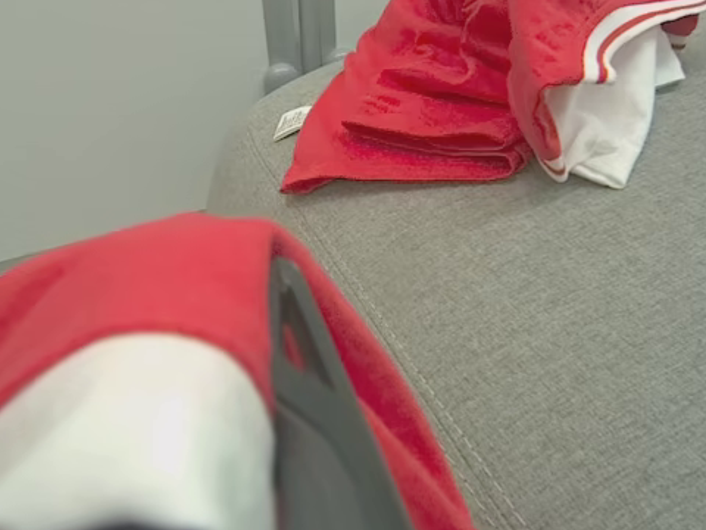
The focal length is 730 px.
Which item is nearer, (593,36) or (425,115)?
(593,36)

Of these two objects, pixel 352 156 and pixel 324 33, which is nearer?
pixel 352 156

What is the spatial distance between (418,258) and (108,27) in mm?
479

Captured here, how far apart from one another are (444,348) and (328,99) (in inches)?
7.73

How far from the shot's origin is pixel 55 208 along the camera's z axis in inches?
29.43

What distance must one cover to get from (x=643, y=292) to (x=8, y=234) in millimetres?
659

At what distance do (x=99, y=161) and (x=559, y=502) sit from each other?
620 millimetres

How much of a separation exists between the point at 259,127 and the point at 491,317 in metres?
0.231

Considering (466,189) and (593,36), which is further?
(466,189)

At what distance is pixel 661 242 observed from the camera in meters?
0.310

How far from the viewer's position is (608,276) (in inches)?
11.85

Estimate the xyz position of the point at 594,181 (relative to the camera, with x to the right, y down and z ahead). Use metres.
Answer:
(0.106, -0.038, 0.343)

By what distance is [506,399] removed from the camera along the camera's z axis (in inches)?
10.86

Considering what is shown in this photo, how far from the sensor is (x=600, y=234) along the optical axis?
31.9 centimetres

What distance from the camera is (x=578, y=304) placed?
0.294 meters

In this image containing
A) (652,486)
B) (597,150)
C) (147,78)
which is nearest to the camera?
(652,486)

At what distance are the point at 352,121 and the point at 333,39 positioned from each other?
16.27 inches

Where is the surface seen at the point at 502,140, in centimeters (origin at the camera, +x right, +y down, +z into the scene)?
(6.7, -5.7, 34.5)

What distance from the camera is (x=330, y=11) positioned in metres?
0.749

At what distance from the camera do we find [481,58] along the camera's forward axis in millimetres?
399

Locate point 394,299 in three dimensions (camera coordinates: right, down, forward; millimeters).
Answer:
(18, 15, 326)

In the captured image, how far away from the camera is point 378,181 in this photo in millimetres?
375

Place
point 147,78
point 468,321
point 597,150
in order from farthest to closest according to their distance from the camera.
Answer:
1. point 147,78
2. point 597,150
3. point 468,321
